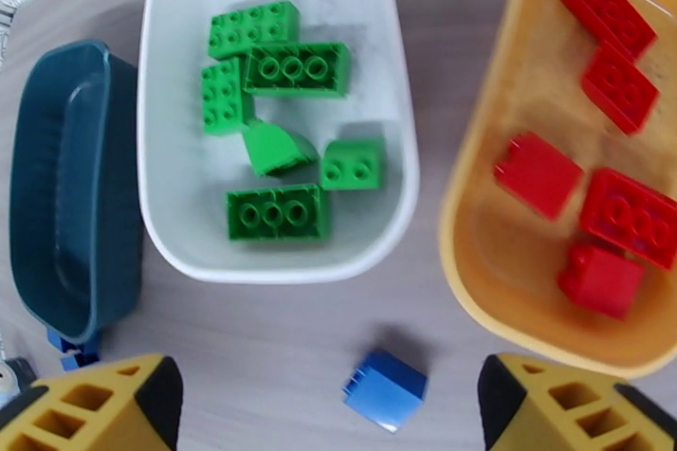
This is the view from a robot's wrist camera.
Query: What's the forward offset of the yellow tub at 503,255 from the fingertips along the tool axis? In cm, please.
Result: 11 cm along the approach axis.
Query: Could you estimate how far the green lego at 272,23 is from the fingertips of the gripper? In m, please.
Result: I estimate 0.22 m.
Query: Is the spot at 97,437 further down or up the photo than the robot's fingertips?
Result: In the photo, the spot at 97,437 appears further down.
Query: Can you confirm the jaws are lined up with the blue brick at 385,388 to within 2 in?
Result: no
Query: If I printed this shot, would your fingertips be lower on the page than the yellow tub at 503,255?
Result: Yes.
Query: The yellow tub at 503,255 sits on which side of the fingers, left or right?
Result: I'm going with right.
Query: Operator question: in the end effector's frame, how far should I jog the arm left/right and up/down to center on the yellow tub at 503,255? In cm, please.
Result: Go 9 cm right and 5 cm down.
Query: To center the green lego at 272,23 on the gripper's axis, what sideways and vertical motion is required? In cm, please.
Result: It's 4 cm left and 7 cm up.
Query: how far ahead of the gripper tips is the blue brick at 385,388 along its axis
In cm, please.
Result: It's 7 cm.
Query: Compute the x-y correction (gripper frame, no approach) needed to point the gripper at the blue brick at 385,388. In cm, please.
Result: It's 2 cm right and 11 cm down.
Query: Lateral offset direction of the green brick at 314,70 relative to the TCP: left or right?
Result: Hmm, left.
